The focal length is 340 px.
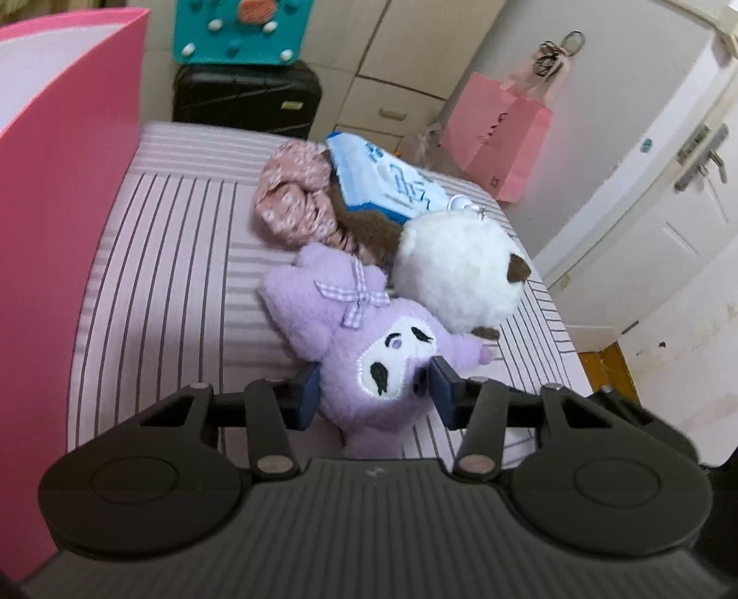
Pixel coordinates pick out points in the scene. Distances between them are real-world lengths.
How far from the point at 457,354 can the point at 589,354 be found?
5.150 feet

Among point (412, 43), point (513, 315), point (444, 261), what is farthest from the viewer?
point (412, 43)

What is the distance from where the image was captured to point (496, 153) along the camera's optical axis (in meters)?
0.769

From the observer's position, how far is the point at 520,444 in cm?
19.1

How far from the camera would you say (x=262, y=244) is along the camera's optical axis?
0.669 feet

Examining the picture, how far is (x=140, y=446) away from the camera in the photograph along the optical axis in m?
0.055

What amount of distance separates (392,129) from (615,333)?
1.273 metres

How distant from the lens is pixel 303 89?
2.280ft

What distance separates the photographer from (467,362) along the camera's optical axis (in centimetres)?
17.6

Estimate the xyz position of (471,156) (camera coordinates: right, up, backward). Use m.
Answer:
(0.260, 0.342, -0.849)

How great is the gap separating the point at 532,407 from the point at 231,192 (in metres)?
0.219

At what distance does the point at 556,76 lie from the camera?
0.637 meters

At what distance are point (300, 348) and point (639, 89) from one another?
0.787 m

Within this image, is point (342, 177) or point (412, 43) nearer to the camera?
point (342, 177)

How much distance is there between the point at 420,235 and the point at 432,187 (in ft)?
0.400

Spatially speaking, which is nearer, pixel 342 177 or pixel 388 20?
pixel 342 177

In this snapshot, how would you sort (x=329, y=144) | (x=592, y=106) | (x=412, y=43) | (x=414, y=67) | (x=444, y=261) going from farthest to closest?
(x=414, y=67), (x=412, y=43), (x=592, y=106), (x=329, y=144), (x=444, y=261)

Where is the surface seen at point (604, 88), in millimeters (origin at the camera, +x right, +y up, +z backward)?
(510, 435, -543)

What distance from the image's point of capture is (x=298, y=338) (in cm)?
15.7

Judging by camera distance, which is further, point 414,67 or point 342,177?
point 414,67

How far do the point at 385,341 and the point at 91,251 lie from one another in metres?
0.166

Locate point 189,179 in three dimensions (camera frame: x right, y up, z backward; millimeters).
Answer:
(-129, 74, -210)

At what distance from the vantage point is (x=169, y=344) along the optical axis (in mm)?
145
